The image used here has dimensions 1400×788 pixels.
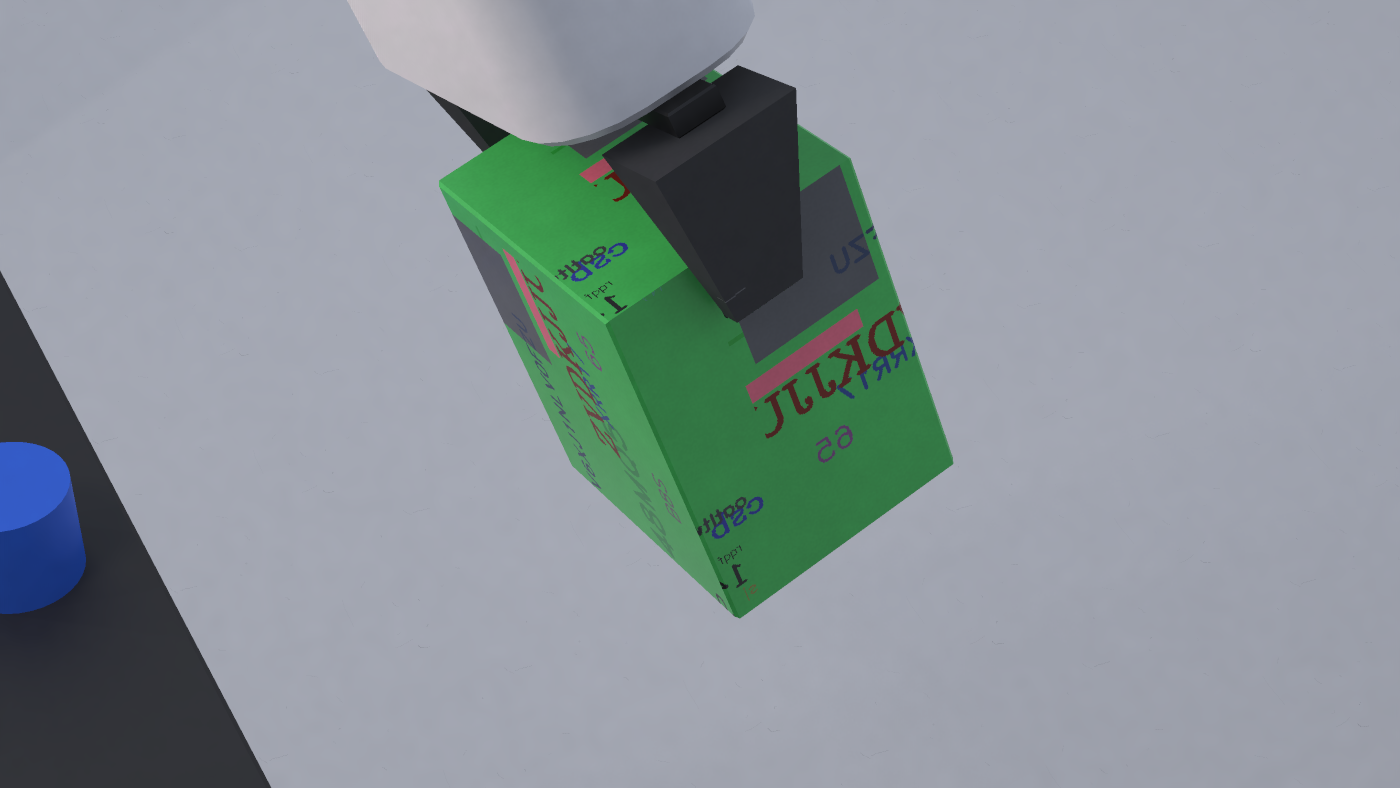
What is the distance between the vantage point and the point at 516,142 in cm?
60.5

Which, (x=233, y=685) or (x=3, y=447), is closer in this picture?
(x=3, y=447)

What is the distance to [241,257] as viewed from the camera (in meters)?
2.66

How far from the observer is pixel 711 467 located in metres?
0.58

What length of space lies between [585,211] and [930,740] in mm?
1639

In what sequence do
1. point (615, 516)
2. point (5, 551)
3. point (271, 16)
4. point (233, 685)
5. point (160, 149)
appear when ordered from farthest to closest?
point (271, 16) > point (160, 149) > point (615, 516) > point (233, 685) > point (5, 551)

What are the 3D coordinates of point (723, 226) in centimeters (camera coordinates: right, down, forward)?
(0.5, -3.4, 53.2)

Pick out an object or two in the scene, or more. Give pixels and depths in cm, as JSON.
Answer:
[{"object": "box", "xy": [700, 386], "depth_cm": 56.8}]

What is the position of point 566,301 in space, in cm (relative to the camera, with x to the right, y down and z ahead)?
(-2.9, -2.0, 56.4)

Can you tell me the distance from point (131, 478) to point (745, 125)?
6.435 ft

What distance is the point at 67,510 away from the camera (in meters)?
0.93

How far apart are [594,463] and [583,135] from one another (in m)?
0.14

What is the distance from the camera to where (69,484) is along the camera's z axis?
0.93m

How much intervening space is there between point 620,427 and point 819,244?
0.06 m

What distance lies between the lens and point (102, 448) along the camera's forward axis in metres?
2.43

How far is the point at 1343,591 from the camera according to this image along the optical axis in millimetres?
2308

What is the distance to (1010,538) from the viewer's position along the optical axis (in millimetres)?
2355

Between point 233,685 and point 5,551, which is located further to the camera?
point 233,685
